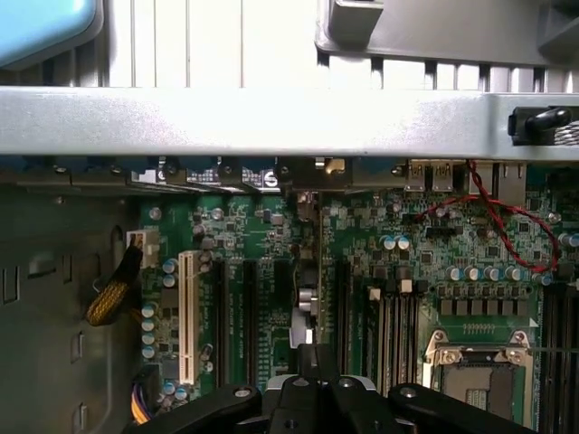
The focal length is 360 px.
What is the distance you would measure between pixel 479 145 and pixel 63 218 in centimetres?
17.6

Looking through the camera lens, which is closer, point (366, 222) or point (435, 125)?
point (435, 125)

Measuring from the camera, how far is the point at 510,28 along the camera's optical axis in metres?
0.25

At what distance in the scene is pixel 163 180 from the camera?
0.13 metres

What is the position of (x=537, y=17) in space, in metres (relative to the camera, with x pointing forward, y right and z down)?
(0.252, 0.178, -0.146)

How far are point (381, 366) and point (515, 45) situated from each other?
0.25m

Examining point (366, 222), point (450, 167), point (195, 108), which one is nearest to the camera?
point (195, 108)

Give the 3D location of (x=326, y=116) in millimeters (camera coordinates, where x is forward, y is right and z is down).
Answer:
(86, 9, -26)

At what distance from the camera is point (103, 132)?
0.09 m

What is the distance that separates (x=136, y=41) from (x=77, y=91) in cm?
20.0

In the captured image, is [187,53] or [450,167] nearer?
[450,167]

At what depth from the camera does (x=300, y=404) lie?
9.6 cm

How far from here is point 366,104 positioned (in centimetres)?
8.6

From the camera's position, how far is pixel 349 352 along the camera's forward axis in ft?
0.79

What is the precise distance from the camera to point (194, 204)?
0.24 metres

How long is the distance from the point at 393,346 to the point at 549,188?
15.1cm

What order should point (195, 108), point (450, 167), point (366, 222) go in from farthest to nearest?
point (366, 222) > point (450, 167) > point (195, 108)

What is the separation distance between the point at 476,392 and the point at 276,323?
0.481ft

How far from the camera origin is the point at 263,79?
25.4 cm

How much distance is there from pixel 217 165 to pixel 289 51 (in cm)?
16.5

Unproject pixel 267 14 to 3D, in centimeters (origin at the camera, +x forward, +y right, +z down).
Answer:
(25.3, -1.5, -14.9)

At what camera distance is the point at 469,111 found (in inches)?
3.43

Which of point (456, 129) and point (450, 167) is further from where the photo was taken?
point (450, 167)
